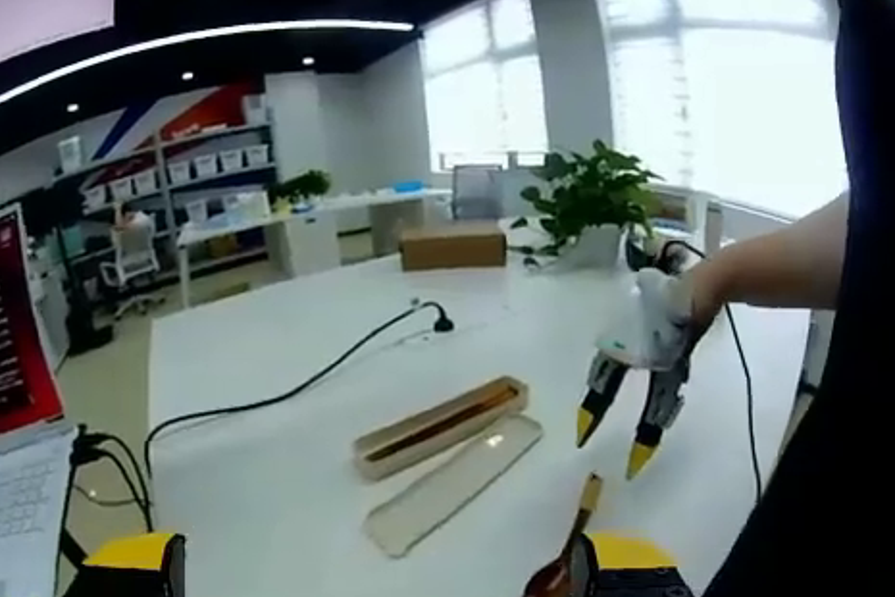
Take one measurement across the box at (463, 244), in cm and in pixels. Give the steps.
Real span ≈ 29.5 cm
Edge pixels: (400, 248), (504, 243)
Apparent span = √((504 - 400)² + (248 - 243)²) = 104 px
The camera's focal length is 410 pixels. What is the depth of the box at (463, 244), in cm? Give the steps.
Distance from the camera = focal length · real span / apparent span = 410 · 29.5 / 104 = 116.3 cm
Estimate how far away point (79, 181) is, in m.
3.79
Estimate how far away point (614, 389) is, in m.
0.36
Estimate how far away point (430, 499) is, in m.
0.39
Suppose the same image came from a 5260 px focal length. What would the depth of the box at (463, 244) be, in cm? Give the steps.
Distance from the camera = focal length · real span / apparent span = 5260 · 29.5 / 104 = 1492.0 cm
